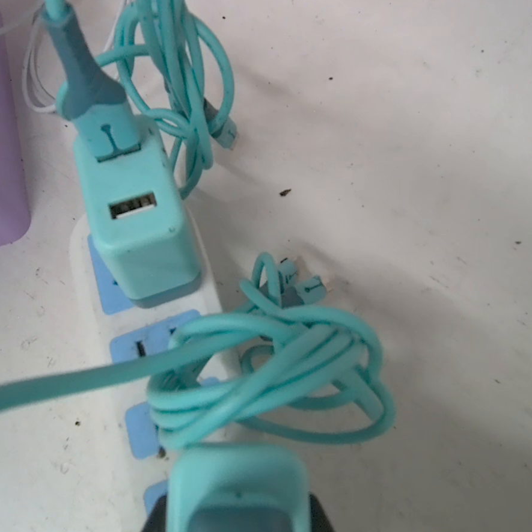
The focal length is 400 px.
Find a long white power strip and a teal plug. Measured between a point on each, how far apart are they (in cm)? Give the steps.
Long white power strip: pixel (128, 329), depth: about 13.3 cm
Teal plug: pixel (137, 217), depth: about 10.2 cm
Difference in the image plane: about 3.1 cm
Depth difference = 13.3 - 10.2 = 3.1 cm
Distance = sqrt(difference in the image plane^2 + depth difference^2) = sqrt(3.1^2 + 3.1^2) = 4.4 cm
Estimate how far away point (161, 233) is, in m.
0.103
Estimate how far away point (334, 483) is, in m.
0.146
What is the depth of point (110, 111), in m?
0.101
